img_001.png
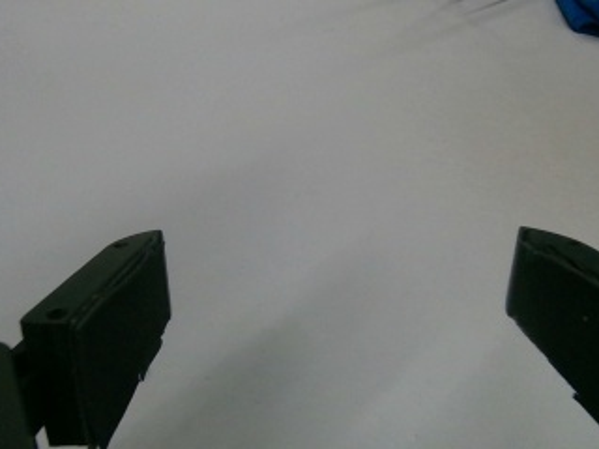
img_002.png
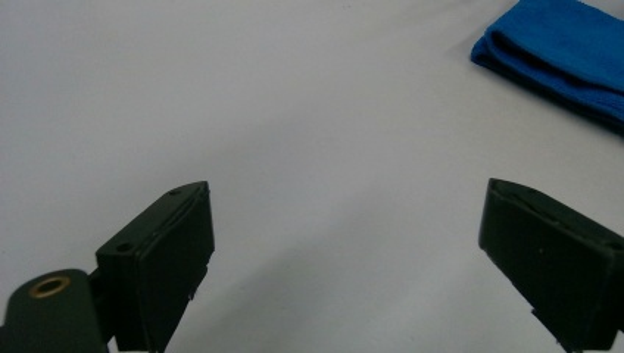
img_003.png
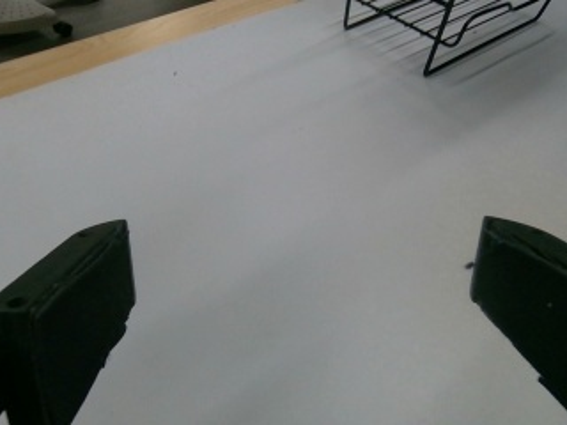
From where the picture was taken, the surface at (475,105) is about 333 mm away.
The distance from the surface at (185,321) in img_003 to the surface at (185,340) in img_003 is 10 mm.
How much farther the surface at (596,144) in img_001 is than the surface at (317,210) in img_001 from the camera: 56 mm.
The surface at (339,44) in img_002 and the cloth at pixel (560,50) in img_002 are 170 mm apart.
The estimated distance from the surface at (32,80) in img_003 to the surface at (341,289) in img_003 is 344 mm.
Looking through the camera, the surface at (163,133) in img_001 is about 207 mm away.
